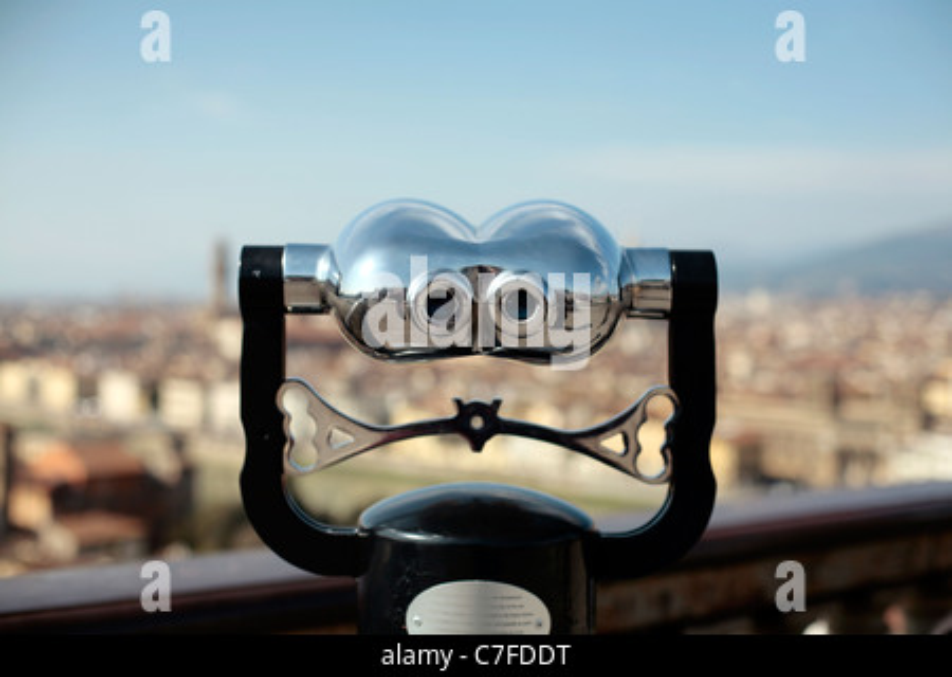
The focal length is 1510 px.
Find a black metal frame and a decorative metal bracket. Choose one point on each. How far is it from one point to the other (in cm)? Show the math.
Black metal frame: pixel (350, 542), depth ≈ 127.0 cm
Decorative metal bracket: pixel (468, 426), depth ≈ 128.0 cm
Offset across the image ≈ 13.9 cm
Depth offset = 128.0 - 127.0 = 1.0 cm
Distance = √(offset across the image² + depth offset²) = √(13.9² + 1.0²) = 13.9 cm
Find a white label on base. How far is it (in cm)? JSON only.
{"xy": [477, 610], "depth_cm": 120.4}
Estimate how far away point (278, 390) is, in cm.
126.3
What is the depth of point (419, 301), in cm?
119.6
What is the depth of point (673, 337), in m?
1.30
